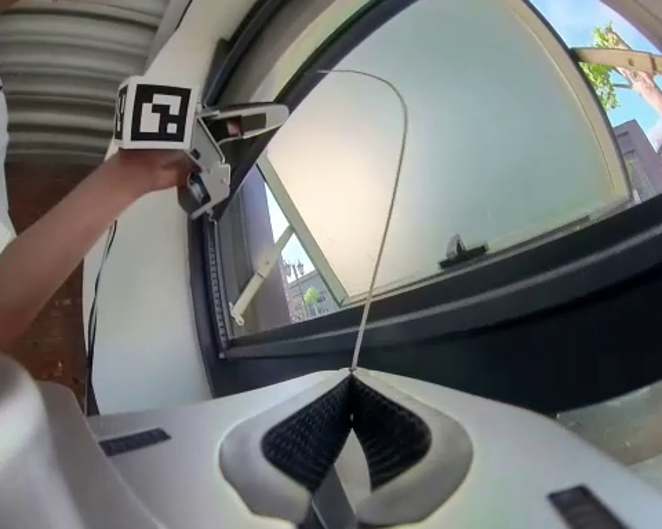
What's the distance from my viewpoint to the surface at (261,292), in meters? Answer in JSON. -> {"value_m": 0.515}
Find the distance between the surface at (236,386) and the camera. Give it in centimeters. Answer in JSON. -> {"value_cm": 37.7}
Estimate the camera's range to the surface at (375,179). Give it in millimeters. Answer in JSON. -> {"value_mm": 471}
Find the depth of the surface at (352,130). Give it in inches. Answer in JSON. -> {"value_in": 17.9}
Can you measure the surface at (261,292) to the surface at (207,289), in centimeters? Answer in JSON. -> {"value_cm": 12.9}
